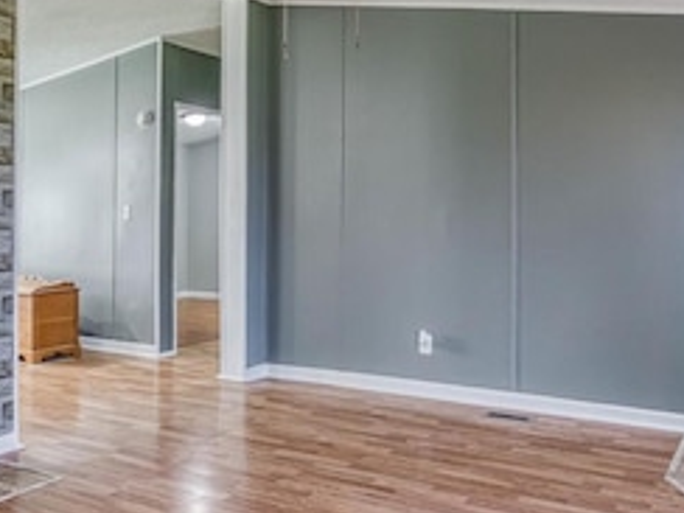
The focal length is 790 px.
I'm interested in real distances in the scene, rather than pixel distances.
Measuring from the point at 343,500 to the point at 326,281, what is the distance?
222cm

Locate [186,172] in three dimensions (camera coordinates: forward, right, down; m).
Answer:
(11.05, -2.18, -1.19)

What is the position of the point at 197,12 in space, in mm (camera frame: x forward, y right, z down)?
(5587, -1032, -1747)

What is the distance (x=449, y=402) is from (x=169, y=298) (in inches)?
102

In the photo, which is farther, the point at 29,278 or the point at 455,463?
the point at 29,278

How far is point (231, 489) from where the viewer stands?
3.34 m

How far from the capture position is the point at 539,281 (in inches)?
182

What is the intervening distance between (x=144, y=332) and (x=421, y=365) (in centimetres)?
244

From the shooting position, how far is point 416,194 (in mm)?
4969

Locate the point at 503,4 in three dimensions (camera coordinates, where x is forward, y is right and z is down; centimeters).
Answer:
(456, 94, -147)

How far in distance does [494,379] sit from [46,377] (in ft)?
10.0

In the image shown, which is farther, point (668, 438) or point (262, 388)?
point (262, 388)

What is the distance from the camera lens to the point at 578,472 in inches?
142

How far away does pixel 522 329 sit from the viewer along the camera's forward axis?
4682 millimetres

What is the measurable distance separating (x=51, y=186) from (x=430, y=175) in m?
3.73

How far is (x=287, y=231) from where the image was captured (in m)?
5.43

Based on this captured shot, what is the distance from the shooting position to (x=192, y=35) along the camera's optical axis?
6269mm

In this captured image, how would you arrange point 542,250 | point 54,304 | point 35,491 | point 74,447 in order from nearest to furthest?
point 35,491
point 74,447
point 542,250
point 54,304

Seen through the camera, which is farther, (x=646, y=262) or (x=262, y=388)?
(x=262, y=388)

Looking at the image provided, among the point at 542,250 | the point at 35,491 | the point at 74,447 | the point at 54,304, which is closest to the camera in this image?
the point at 35,491

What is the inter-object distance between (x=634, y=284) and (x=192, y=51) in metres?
4.06

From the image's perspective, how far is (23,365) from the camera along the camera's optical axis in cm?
593

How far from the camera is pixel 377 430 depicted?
4.25 meters
